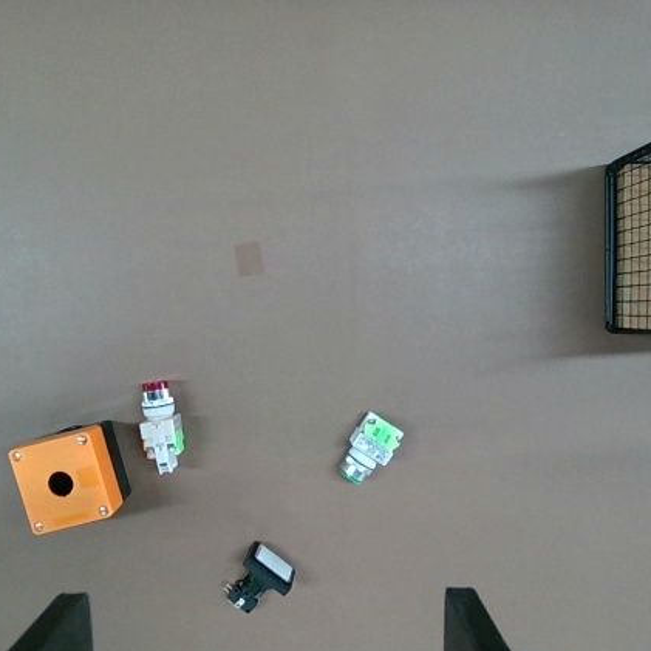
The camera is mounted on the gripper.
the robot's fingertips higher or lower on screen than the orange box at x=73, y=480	lower
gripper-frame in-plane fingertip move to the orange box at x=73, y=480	left 192 mm; down 55 mm
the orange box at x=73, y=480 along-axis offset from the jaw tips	342 mm
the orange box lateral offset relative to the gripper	left 192 mm
